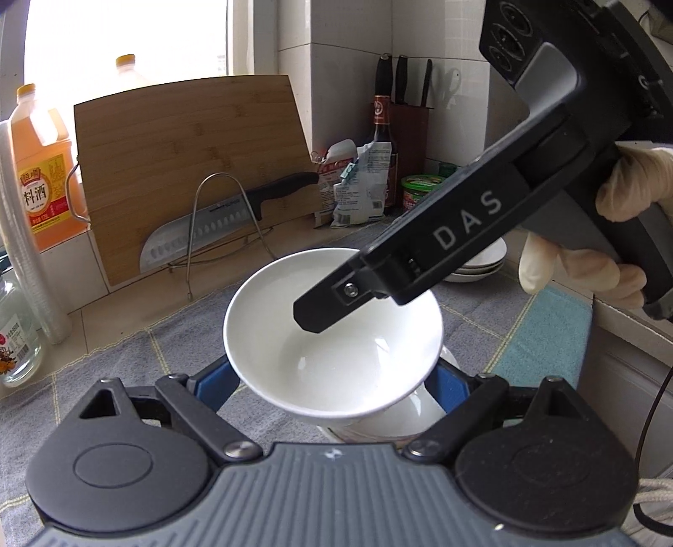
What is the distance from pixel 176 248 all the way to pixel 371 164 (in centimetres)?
37.1

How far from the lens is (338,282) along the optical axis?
0.107 m

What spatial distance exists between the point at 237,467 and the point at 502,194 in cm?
8.2

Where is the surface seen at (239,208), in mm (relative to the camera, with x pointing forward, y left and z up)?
(414, 131, 103)

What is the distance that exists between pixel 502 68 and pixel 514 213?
11.4 centimetres

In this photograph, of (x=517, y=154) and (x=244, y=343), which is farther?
(x=244, y=343)

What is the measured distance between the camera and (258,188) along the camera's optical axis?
16.59 inches

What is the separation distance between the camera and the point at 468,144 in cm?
58.7

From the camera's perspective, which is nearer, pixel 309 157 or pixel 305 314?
pixel 305 314

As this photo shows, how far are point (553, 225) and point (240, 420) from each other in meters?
0.261

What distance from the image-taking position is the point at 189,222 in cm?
37.2

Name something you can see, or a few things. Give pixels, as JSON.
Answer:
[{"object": "white bowl", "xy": [332, 328]}]

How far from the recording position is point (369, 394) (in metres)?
0.151

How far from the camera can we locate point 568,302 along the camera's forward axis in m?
0.379

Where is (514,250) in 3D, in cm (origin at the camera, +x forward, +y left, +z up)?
(51.5, -33.8, 5.9)

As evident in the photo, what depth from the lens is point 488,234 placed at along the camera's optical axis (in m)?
0.067

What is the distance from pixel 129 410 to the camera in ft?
0.223

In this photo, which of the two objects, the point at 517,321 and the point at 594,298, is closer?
the point at 517,321
